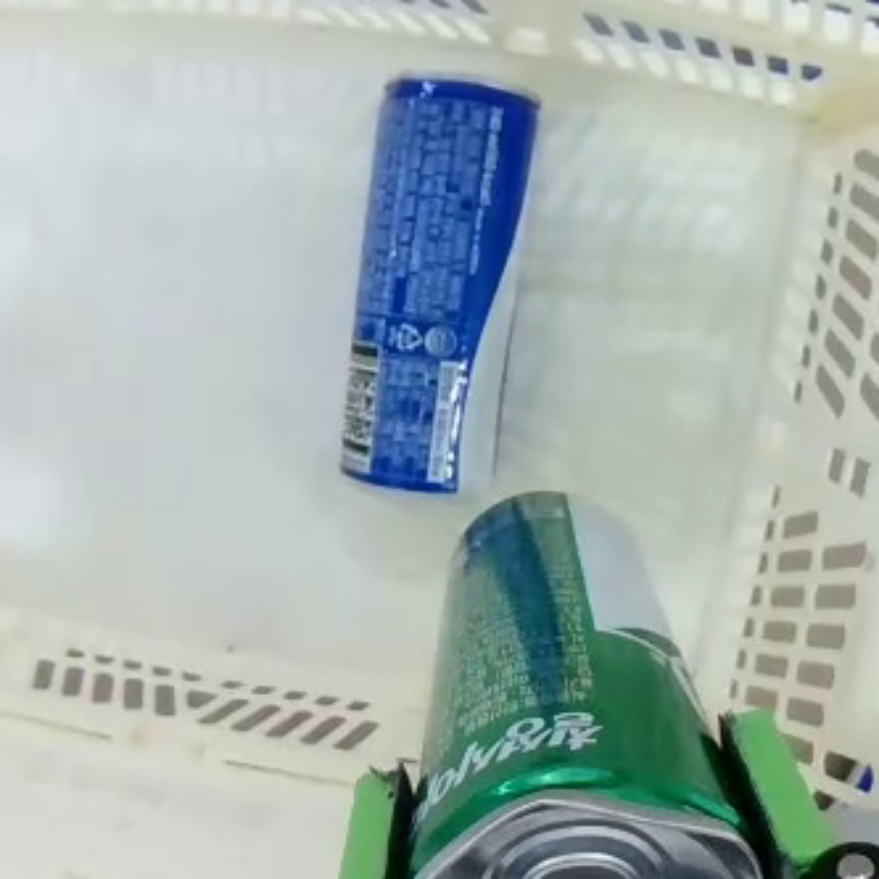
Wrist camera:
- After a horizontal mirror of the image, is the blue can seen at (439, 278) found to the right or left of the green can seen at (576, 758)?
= right
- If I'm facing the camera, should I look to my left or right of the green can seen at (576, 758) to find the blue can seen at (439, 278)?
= right
